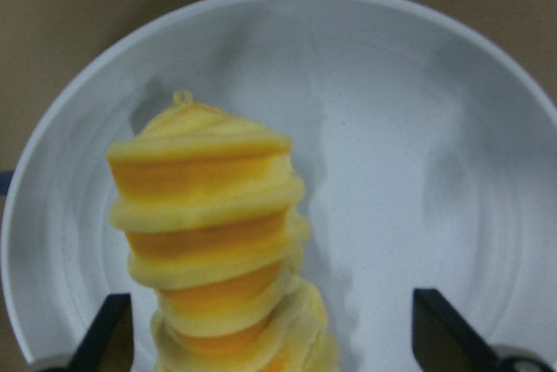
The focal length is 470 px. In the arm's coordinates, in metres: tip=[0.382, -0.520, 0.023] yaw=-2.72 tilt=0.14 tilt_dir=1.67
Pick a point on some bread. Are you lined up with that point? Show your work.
Bread: pixel (212, 224)
Where the gripper would land: (270, 306)
Error right in the image ~ -0.016 m
Error up in the image ~ 0.041 m
Image right, in the arm's axes = (cos(yaw), sin(yaw)) = (cos(-2.72), sin(-2.72)) = (-0.912, -0.409)
Image up, in the arm's axes = (-sin(yaw), cos(yaw)) = (0.409, -0.912)
Move = error right * image right + error up * image up = -0.016 * (-0.912, -0.409) + 0.041 * (0.409, -0.912) = (0.031, -0.031) m
New position = tip + move = (0.382, -0.520) + (0.031, -0.031) = (0.413, -0.551) m
Distance to move = sqrt(0.031**2 + (-0.031)**2) = 0.044 m
Lined up (within 0.02 m)? 0.044 >= 0.02, so no
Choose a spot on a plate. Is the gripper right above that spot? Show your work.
Plate: pixel (395, 143)
Where the gripper would land: (270, 306)
Error right in the image ~ 0.046 m
Error up in the image ~ 0.051 m
Image right, in the arm's axes = (cos(yaw), sin(yaw)) = (cos(-2.72), sin(-2.72)) = (-0.912, -0.409)
Image up, in the arm's axes = (-sin(yaw), cos(yaw)) = (0.409, -0.912)
Move = error right * image right + error up * image up = 0.046 * (-0.912, -0.409) + 0.051 * (0.409, -0.912) = (-0.021, -0.065) m
New position = tip + move = (0.382, -0.520) + (-0.021, -0.065) = (0.361, -0.585) m
Distance to move = sqrt((-0.021)**2 + (-0.065)**2) = 0.068 m
Lined up (within 0.02 m)? 0.068 >= 0.02, so no
